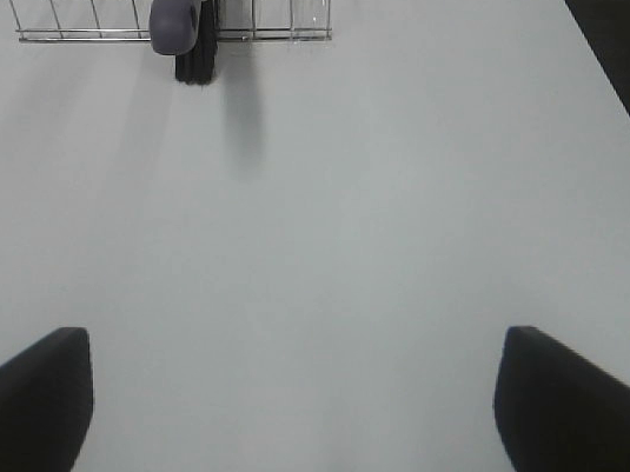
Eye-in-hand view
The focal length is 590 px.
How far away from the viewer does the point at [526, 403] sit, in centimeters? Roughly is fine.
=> 11 centimeters
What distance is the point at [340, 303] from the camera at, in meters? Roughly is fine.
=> 0.39 meters
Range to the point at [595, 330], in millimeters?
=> 387 millimeters
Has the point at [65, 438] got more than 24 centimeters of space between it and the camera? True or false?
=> false
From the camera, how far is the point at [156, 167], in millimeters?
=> 456 millimeters
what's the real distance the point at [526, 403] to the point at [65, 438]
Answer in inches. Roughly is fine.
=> 3 inches
